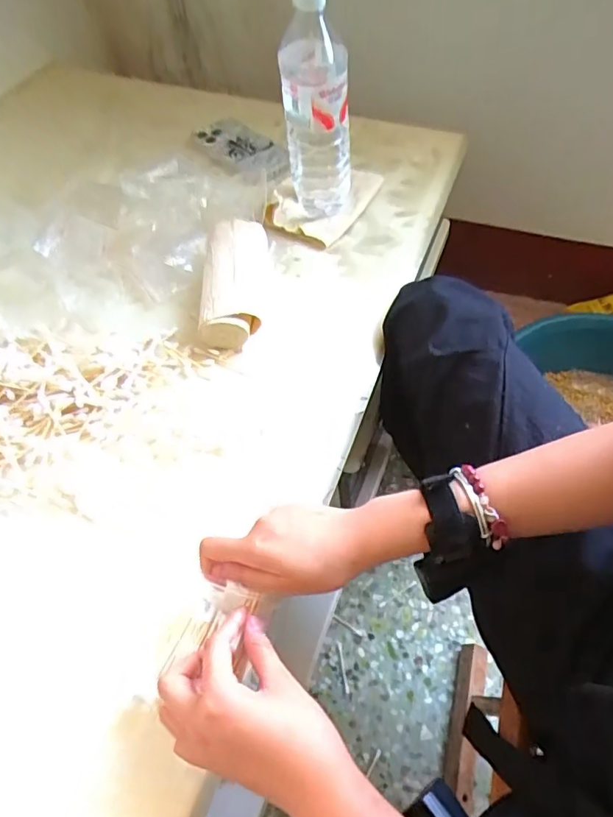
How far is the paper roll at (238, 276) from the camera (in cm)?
55.7
